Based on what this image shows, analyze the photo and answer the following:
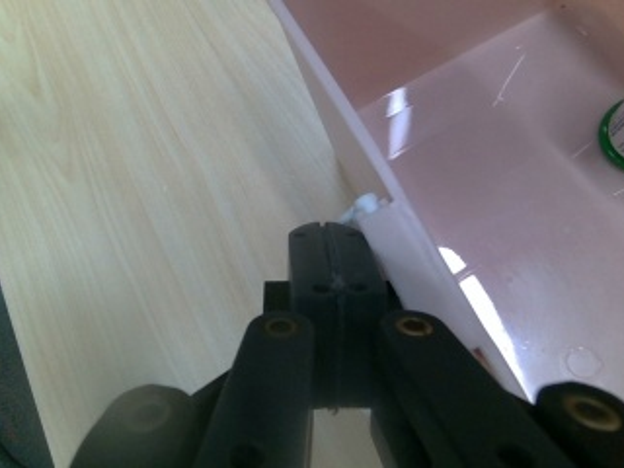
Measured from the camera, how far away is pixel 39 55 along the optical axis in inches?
11.35

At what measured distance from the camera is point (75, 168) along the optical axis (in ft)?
0.855

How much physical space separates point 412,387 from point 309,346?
0.66 inches

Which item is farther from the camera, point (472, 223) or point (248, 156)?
point (248, 156)

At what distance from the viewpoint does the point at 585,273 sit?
0.625 ft

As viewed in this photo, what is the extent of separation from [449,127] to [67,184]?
23.0 centimetres

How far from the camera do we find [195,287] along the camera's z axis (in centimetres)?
22.7

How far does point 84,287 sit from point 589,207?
0.870ft

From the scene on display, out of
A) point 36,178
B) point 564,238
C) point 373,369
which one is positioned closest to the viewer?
point 373,369

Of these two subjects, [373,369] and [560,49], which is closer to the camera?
[373,369]

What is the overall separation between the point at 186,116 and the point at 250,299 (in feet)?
0.391

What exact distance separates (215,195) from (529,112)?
16.6 cm

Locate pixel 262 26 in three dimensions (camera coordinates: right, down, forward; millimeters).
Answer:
(-31, -127, 257)

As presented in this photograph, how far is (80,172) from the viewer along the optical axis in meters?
0.259

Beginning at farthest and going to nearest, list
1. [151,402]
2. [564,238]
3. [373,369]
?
[564,238], [373,369], [151,402]

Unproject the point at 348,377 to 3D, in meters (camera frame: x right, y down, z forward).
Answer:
(0.007, 0.028, 0.082)

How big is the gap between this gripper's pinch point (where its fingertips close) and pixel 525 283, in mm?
125

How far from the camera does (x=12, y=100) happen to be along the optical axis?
0.285 metres

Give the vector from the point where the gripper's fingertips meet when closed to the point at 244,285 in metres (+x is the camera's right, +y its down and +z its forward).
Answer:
(-0.037, 0.021, 0.109)

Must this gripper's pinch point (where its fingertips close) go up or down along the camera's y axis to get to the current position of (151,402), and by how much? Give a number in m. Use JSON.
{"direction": "down", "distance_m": 0.017}

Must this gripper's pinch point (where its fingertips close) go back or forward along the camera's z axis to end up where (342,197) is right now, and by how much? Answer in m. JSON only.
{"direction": "forward", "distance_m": 0.107}

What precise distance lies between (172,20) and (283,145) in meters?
0.124

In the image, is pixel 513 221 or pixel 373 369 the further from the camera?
pixel 513 221

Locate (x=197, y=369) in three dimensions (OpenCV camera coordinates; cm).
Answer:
(-5.9, 7.0, 21.7)

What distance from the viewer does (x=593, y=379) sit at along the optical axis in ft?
0.597

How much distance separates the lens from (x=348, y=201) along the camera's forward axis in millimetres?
219

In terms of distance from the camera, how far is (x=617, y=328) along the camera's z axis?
184mm
